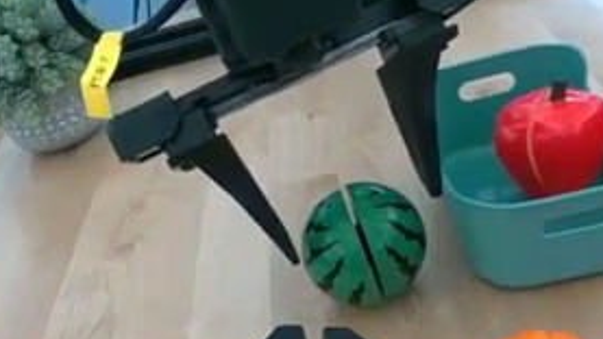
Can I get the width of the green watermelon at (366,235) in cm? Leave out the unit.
5.9
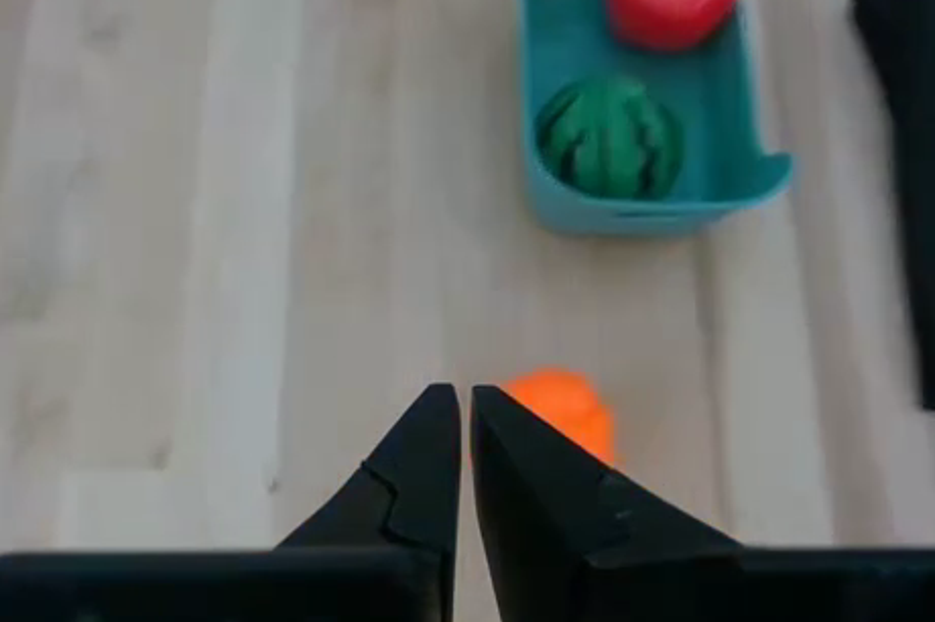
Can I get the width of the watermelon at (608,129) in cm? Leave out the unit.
5.7
